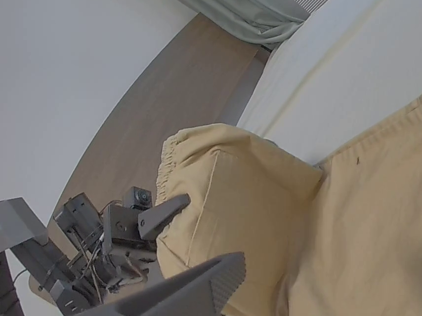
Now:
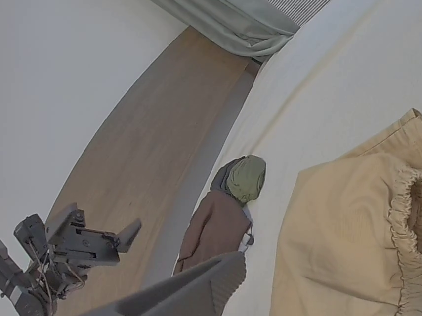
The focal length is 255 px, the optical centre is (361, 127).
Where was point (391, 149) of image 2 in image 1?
[409, 126]
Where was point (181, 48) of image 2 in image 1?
[191, 35]
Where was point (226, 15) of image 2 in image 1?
[236, 2]
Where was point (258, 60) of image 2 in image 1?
[268, 48]
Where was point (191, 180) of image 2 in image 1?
hidden
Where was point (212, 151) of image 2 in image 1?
hidden
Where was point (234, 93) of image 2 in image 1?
[245, 80]
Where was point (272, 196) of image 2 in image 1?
hidden
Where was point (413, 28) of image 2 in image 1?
out of view
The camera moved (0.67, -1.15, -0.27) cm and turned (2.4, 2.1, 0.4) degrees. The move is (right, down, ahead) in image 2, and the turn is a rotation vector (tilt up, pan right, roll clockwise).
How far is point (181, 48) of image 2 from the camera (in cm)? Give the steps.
In image 1: (191, 35)
Lens distortion: too large to triangulate
Estimated depth ~ 107.5 cm
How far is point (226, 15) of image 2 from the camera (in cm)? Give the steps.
In image 1: (236, 2)
Lens distortion: too large to triangulate
Estimated depth ~ 111.4 cm
